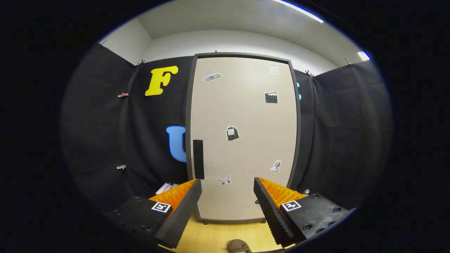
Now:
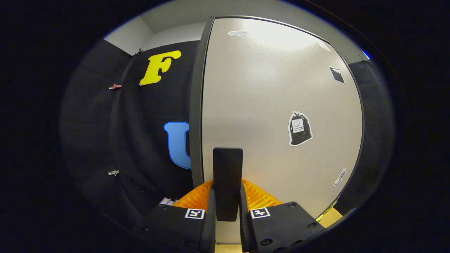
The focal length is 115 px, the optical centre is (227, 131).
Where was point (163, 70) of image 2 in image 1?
[164, 84]
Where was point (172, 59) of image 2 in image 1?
[171, 74]
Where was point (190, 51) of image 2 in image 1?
[186, 65]
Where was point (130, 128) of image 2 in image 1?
[138, 130]
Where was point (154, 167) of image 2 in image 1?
[157, 161]
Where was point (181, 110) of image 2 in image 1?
[179, 117]
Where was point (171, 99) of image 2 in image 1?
[171, 109]
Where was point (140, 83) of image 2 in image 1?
[146, 94]
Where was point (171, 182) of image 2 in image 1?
[170, 173]
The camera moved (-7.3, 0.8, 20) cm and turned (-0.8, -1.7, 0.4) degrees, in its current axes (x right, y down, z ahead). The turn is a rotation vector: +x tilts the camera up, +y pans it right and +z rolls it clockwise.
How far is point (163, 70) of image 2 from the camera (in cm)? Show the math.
Match in image 1: (164, 84)
Lens distortion: too large to triangulate
Estimated depth ≈ 54.8 cm
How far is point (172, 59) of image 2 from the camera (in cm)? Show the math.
Match in image 1: (171, 74)
Lens distortion: too large to triangulate
Estimated depth ≈ 54.4 cm
